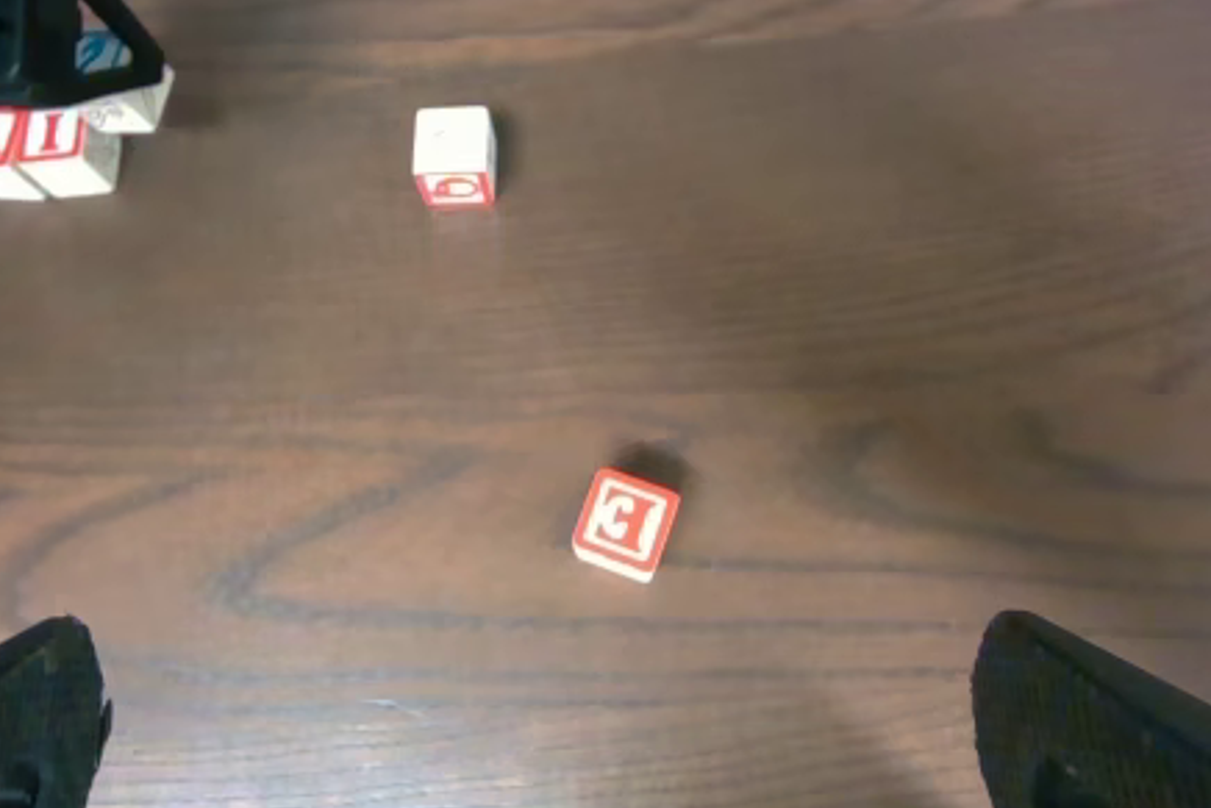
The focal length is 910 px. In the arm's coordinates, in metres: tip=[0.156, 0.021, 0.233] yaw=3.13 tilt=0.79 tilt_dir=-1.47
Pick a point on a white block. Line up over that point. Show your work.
White block: pixel (68, 162)
Where the gripper would land: (602, 694)
Error right in the image ≈ -0.225 m
Error up in the image ≈ 0.212 m
Image right, in the arm's axes = (cos(yaw), sin(yaw)) = (cos(3.13), sin(3.13)) = (-1.000, 0.012)
Image up, in the arm's axes = (-sin(yaw), cos(yaw)) = (-0.012, -1.000)
Move = error right · image right + error up · image up = -0.225 · (-1.000, 0.012) + 0.212 · (-0.012, -1.000) = (0.222, -0.215) m
New position = tip + move = (0.156, 0.021) + (0.222, -0.215) = (0.378, -0.194) m
Length of the move = √(0.222² + (-0.215)²) = 0.309 m
Already lined up (within 0.02 m)? 0.309 ≥ 0.02, so no
